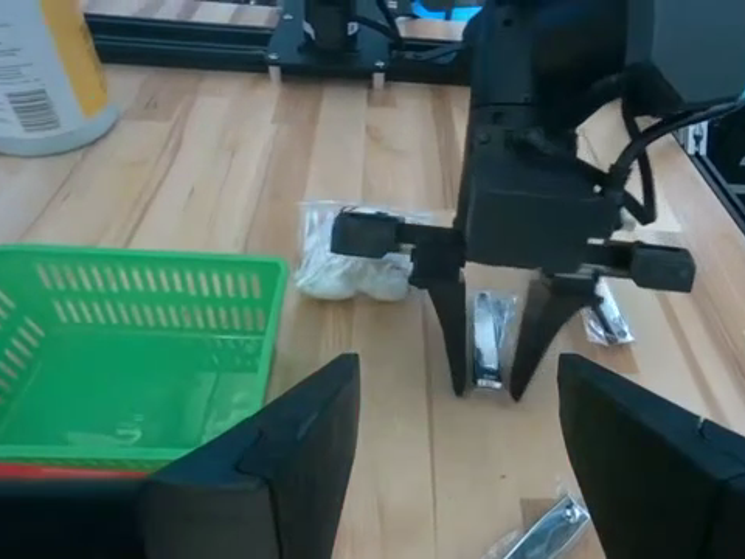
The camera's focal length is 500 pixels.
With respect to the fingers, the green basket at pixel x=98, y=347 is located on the left.
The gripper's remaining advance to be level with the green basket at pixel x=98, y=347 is 6.3 inches.
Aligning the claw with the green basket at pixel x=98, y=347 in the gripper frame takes 7.7 inches to the left and 3.0 inches down.
